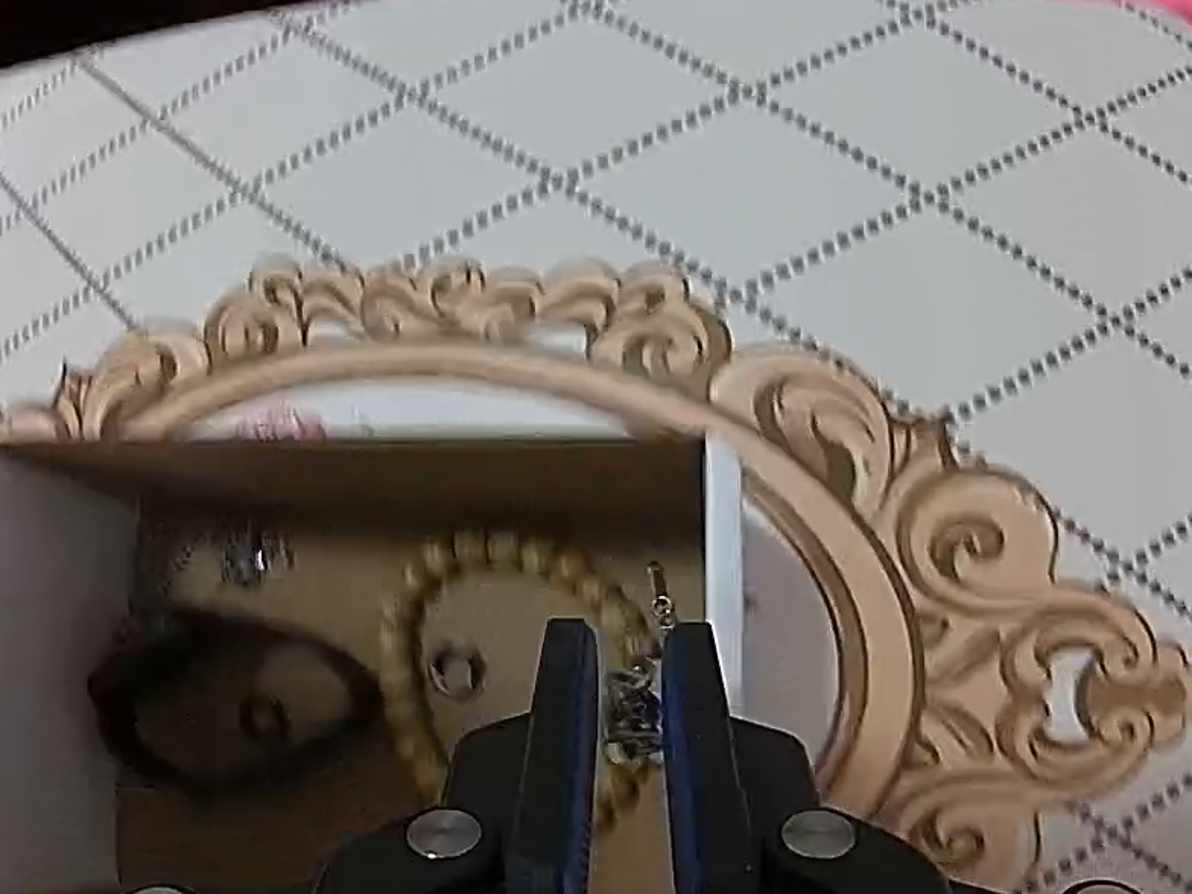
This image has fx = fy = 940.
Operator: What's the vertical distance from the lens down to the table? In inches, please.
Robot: around 9.1 inches
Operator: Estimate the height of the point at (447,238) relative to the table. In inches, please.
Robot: around 0.0 inches
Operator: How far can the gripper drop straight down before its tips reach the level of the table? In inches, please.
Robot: around 3.9 inches
